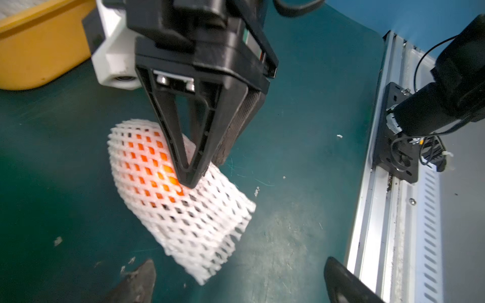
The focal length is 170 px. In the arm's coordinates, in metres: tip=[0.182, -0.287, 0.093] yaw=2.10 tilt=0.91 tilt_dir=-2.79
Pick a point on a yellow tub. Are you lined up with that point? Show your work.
Yellow tub: at (43, 39)
Where the gripper would land, going straight down: (221, 250)
Error right in the image ~ -0.170 m
Error up in the image ~ 0.159 m
Image right, in the arm's axes = (cos(yaw), sin(yaw)) = (cos(2.10), sin(2.10)) = (-0.505, 0.863)
Image up, in the arm's axes = (-sin(yaw), cos(yaw)) = (-0.863, -0.505)
Move = error right * image right + error up * image up = -0.170 * (-0.505, 0.863) + 0.159 * (-0.863, -0.505) = (-0.051, -0.227) m
Target = tip + move = (0.182, -0.287) + (-0.051, -0.227) = (0.131, -0.514) m
Length of the move = sqrt((-0.051)**2 + (-0.227)**2) = 0.233 m
Lined up (within 0.02 m)? 0.233 >= 0.02, so no
